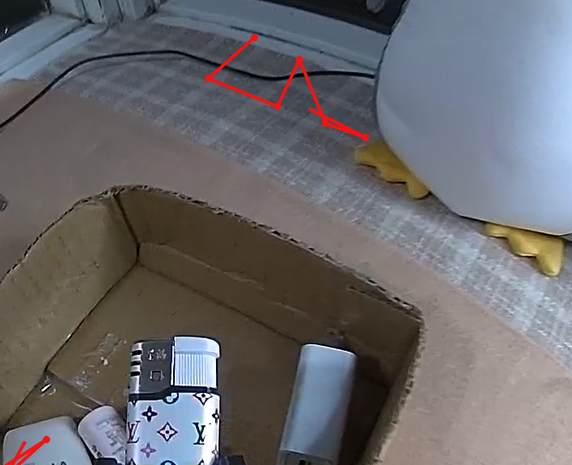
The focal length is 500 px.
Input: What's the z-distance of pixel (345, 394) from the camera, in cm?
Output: 18.6cm.
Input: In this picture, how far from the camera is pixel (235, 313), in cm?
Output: 25.2cm.
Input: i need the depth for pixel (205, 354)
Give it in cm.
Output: 11.9cm.
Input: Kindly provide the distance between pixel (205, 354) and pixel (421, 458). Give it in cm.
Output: 14.2cm.
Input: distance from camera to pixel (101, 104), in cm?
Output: 39.8cm.
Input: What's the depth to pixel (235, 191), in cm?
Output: 32.2cm.
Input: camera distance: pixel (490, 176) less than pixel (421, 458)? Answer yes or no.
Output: No.
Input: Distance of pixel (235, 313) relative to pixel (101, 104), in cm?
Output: 24.6cm.
